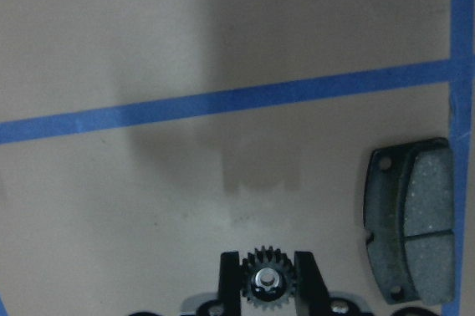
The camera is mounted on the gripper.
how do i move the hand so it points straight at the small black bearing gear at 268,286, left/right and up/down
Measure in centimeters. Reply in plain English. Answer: Aiming the tool tip at the small black bearing gear at 268,286 without moving forward requires 0.0 cm to the right and 0.1 cm down.
